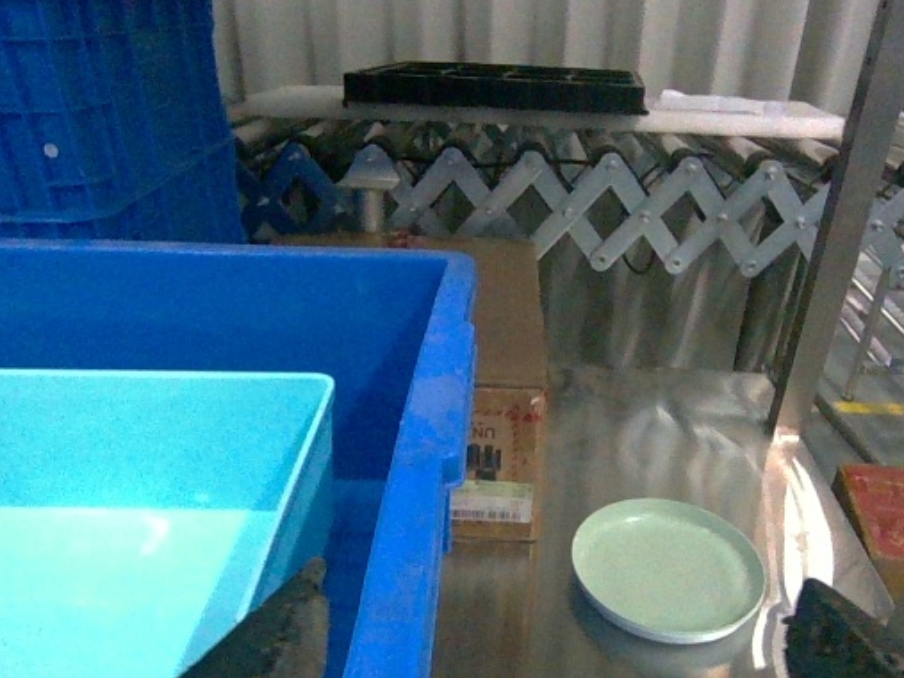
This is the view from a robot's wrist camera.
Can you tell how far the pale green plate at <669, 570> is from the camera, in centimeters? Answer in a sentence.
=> The pale green plate at <669, 570> appears at a camera distance of 73.7 centimeters.
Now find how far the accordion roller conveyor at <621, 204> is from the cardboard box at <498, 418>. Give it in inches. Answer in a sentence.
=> The 3D distance between the cardboard box at <498, 418> and the accordion roller conveyor at <621, 204> comes to 26.2 inches.
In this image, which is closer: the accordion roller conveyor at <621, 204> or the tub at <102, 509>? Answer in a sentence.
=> Out of the accordion roller conveyor at <621, 204> and the tub at <102, 509>, closest to the camera is the tub.
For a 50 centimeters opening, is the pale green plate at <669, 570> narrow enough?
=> Yes
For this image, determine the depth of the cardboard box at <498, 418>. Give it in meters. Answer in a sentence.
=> In camera coordinates, the cardboard box at <498, 418> has a depth of 0.700 meters.
